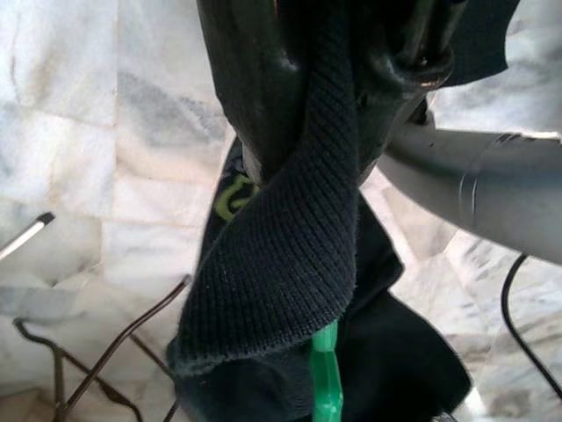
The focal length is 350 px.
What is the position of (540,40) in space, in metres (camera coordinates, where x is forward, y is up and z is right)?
(0.788, 0.406, 0.591)

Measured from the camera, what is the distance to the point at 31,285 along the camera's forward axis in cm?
100.3

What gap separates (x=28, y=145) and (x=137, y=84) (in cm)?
29.0

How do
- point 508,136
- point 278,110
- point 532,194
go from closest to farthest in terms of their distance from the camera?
point 278,110 → point 532,194 → point 508,136

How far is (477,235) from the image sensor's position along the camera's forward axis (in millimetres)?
296

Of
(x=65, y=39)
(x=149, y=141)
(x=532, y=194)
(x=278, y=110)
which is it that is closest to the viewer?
(x=278, y=110)

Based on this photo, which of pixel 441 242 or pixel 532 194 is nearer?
pixel 532 194

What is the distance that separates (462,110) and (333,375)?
923 millimetres

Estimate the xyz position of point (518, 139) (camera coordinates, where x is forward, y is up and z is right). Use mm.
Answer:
(279, 64, 192)

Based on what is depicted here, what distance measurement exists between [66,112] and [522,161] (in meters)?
0.82

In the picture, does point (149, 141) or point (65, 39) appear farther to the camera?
point (149, 141)

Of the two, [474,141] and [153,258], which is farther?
[153,258]

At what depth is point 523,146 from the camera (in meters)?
0.27

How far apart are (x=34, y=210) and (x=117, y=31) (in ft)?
1.62

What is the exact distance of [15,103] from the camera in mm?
721

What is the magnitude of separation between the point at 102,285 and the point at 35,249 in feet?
0.67

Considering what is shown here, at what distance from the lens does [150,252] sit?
38.90 inches

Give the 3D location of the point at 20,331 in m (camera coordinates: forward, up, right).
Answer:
(1.029, -0.331, -0.771)

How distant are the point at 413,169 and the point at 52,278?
1.05 m

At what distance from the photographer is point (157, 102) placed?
29.67 inches

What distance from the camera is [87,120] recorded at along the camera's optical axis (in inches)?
29.76

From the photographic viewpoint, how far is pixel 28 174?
31.89 inches

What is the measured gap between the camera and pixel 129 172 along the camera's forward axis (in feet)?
2.75
